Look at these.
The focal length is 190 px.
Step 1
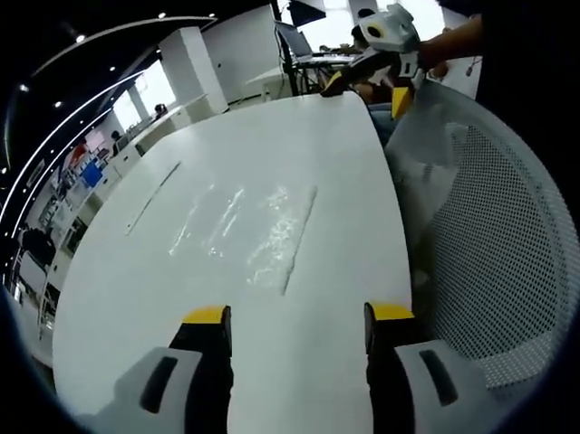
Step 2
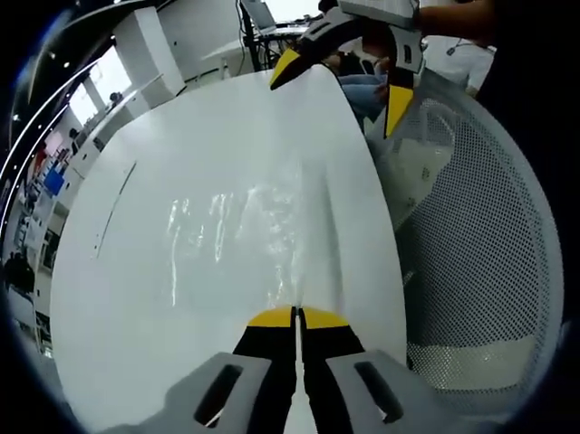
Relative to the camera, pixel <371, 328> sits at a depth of 17 centimetres.
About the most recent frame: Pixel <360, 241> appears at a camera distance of 22 centimetres.
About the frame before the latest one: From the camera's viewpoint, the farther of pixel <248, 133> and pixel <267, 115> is pixel <267, 115>.
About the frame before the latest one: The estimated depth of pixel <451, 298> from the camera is 13 centimetres.
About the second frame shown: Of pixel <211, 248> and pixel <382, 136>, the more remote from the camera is pixel <382, 136>.
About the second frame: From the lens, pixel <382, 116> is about 27 centimetres away.
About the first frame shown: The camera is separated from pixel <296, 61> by 65 centimetres.
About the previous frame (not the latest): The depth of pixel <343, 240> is 23 centimetres.
